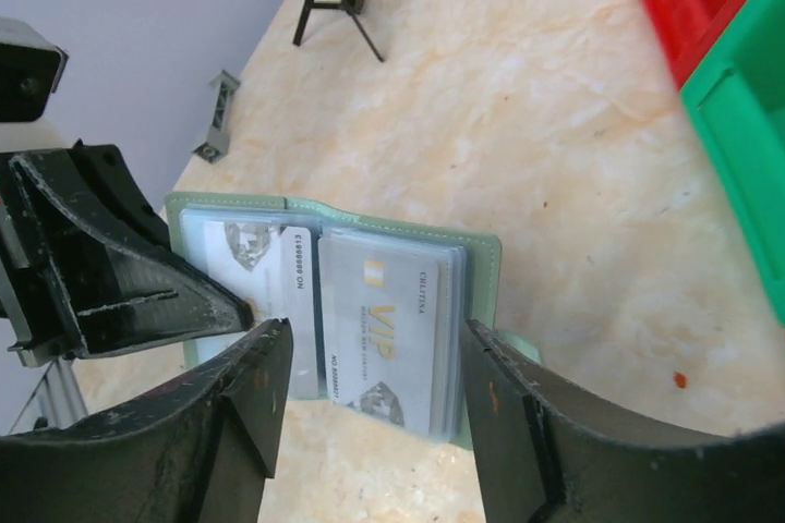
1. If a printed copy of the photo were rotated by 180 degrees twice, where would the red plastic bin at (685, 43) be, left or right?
Right.
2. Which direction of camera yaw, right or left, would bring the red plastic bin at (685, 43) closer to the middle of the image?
Right.
